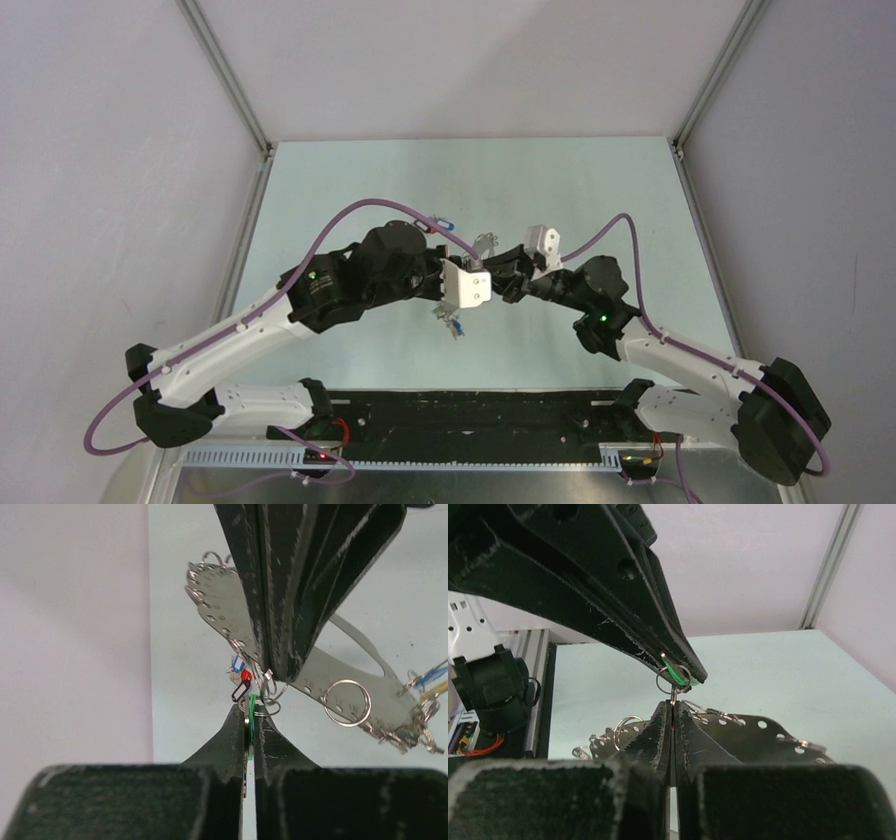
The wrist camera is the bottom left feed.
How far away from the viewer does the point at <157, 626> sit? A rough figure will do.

approx. 72cm

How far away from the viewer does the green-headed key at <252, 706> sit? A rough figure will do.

approx. 14cm

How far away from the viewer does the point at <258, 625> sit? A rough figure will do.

approx. 11cm

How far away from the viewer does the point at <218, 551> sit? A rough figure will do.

approx. 55cm

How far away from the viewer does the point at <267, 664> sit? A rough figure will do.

approx. 13cm

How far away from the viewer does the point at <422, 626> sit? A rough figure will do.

approx. 33cm

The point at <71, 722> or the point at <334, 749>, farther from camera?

the point at <71, 722>

